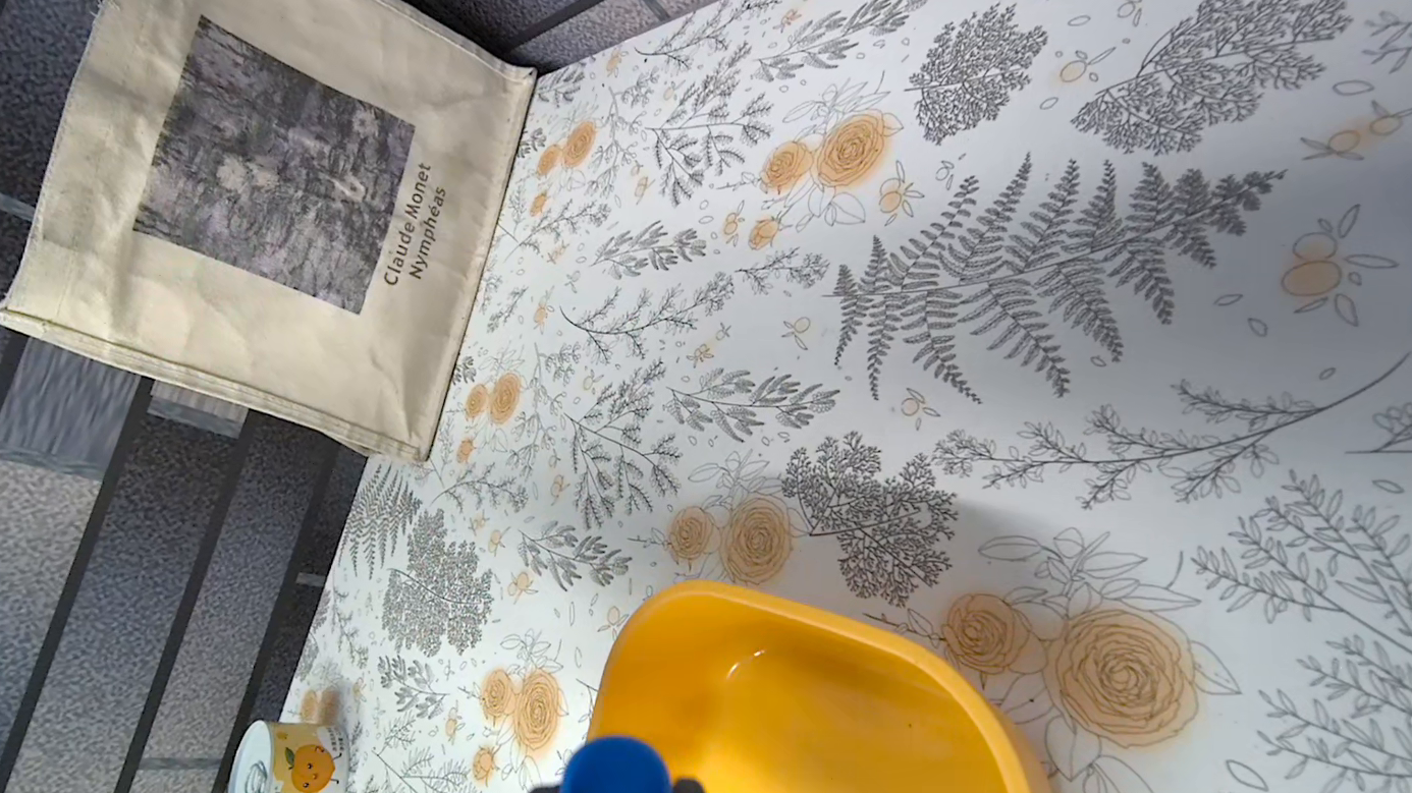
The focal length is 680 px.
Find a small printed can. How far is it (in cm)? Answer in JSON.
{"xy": [286, 773], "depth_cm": 50.2}
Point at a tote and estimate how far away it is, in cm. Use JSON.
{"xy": [286, 140], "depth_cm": 54.0}
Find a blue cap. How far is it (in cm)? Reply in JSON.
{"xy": [612, 781], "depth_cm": 8.6}
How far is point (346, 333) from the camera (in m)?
0.566
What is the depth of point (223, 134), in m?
0.516
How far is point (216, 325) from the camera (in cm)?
53.3
